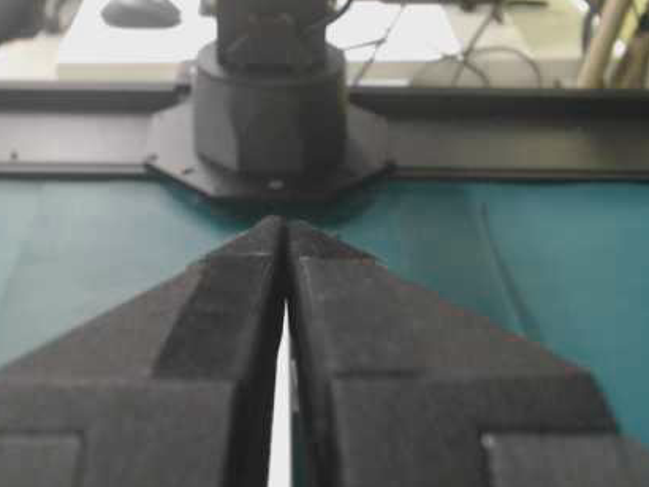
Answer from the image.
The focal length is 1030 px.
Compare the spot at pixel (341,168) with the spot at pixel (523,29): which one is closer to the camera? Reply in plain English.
In the depth comparison of the spot at pixel (341,168) and the spot at pixel (523,29), the closer one is the spot at pixel (341,168).
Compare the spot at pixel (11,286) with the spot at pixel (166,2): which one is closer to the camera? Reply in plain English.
In the depth comparison of the spot at pixel (11,286) and the spot at pixel (166,2), the closer one is the spot at pixel (11,286).
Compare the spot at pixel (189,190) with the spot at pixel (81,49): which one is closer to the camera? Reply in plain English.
In the depth comparison of the spot at pixel (189,190) and the spot at pixel (81,49), the closer one is the spot at pixel (189,190).
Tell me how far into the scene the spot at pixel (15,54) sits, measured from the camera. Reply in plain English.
From where the picture was taken, the spot at pixel (15,54) is about 5.9 feet away.
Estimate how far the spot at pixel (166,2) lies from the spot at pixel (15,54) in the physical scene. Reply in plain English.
The direct distance between the spot at pixel (15,54) and the spot at pixel (166,2) works out to 1.7 feet.
